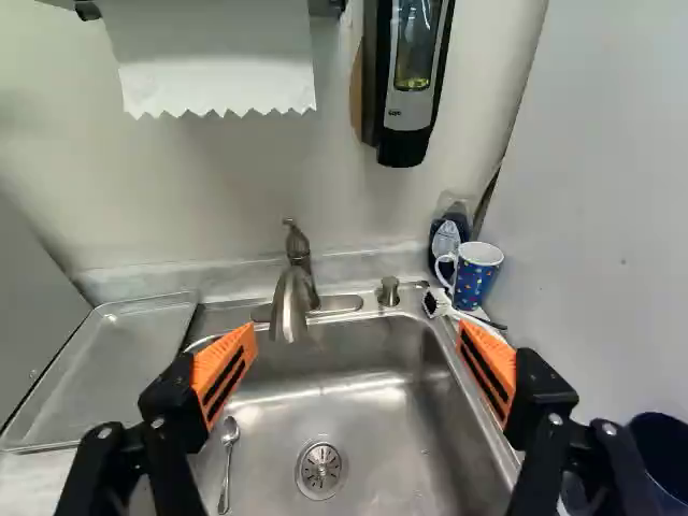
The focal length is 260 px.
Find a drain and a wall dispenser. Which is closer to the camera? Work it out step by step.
Drain: at (320, 469), depth ≈ 54.5 cm
Wall dispenser: at (409, 87), depth ≈ 38.6 cm
Compare the depths: 38.6 < 54.5
Closer to the camera: wall dispenser
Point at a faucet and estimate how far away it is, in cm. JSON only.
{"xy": [296, 296], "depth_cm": 36.4}
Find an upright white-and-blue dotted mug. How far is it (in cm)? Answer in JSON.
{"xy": [475, 274], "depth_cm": 52.7}
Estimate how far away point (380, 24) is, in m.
0.347
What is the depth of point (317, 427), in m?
0.602
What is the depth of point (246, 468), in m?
0.543
